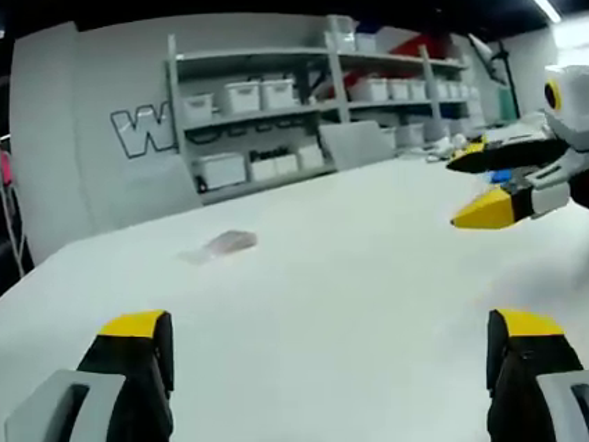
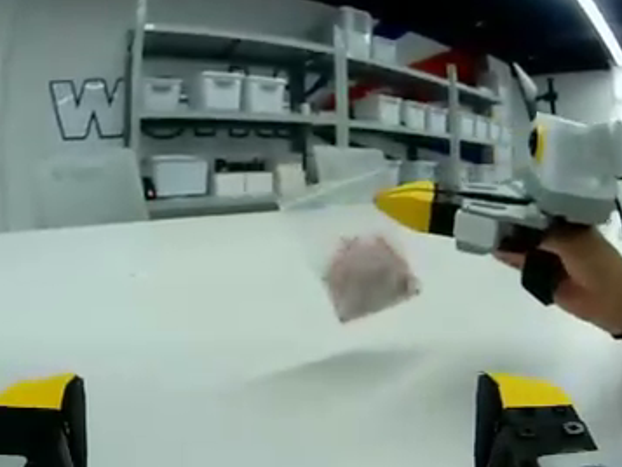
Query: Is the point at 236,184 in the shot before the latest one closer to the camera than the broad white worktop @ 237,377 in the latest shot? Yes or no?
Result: no
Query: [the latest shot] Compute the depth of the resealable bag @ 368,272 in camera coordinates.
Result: 28 cm
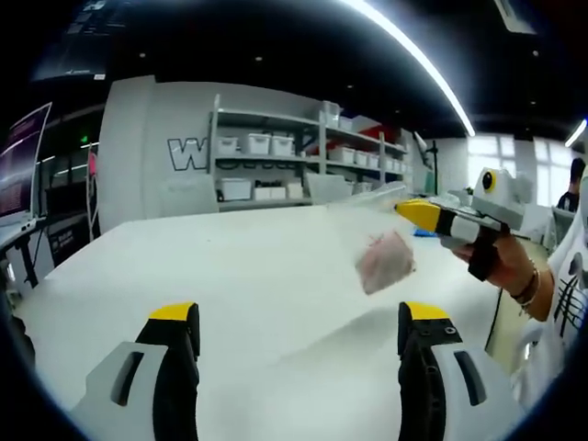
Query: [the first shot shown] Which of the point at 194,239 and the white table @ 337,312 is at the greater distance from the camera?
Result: the point at 194,239
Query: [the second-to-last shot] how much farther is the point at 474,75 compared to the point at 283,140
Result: 114 cm
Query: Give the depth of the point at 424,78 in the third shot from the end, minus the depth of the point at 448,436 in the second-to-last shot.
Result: 326 cm
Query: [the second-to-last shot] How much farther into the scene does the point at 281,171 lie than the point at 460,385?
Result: 264 cm
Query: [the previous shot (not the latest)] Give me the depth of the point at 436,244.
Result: 78 cm
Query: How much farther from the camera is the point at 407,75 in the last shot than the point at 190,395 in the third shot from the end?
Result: 201 cm
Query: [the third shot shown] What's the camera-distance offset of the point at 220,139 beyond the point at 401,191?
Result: 194 cm
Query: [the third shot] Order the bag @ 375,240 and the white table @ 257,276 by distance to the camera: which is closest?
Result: the bag
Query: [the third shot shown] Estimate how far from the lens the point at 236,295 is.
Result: 26 cm
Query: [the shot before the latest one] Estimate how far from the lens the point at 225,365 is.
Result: 30 cm
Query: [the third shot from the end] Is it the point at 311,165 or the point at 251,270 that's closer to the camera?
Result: the point at 251,270
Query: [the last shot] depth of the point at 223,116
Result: 209 cm
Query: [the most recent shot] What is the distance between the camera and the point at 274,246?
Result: 50 cm
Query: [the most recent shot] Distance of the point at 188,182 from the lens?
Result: 127 cm
